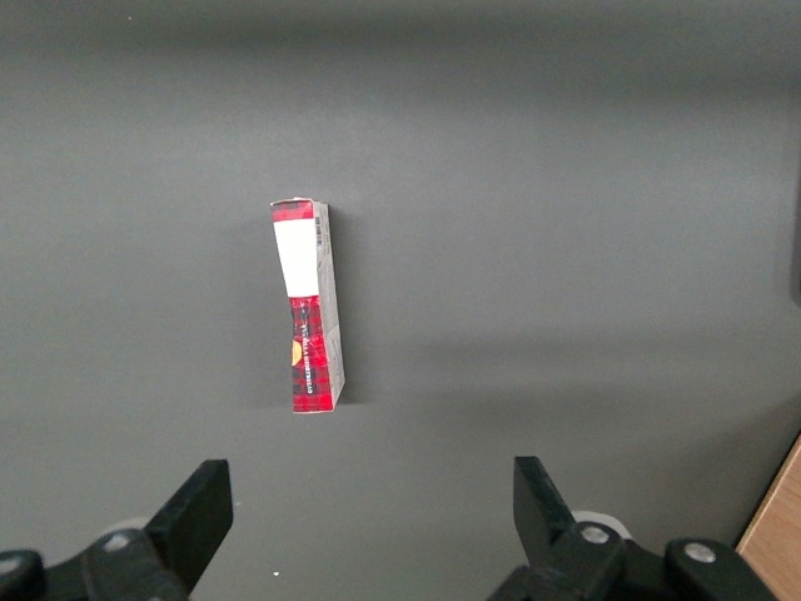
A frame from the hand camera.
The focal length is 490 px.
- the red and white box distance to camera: 43.9 cm
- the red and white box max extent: 21.5 cm
